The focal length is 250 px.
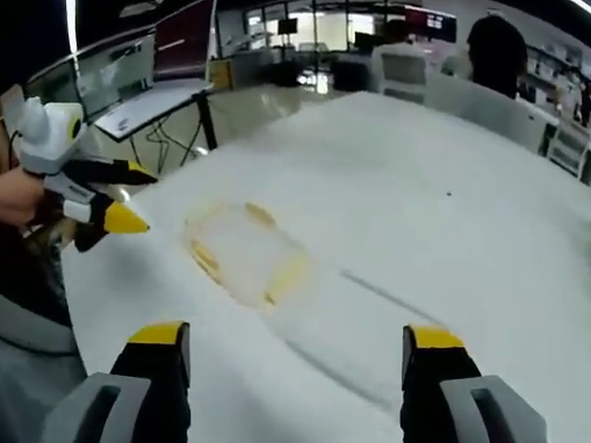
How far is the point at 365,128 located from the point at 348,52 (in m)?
4.515

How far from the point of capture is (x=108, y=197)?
196mm

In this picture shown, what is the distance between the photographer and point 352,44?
3844 millimetres

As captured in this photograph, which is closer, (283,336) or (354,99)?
(283,336)

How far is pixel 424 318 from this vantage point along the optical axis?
22.6 centimetres

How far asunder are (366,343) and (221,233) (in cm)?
24.0

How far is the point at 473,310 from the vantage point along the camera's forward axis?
221mm

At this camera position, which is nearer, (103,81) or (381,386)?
(381,386)

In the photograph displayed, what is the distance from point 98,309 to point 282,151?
46.1 cm

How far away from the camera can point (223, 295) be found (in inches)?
10.48

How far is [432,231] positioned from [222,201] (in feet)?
1.098

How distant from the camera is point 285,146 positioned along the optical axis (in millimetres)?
538

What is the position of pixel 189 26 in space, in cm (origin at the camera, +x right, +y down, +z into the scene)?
(-26.9, -50.2, 43.7)

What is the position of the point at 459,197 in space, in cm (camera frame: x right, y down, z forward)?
(29.6, -4.2, 37.3)

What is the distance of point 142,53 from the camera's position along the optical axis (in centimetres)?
336.2

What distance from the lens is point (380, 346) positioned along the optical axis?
0.211 meters

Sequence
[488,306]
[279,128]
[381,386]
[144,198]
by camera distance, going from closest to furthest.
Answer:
1. [381,386]
2. [488,306]
3. [144,198]
4. [279,128]
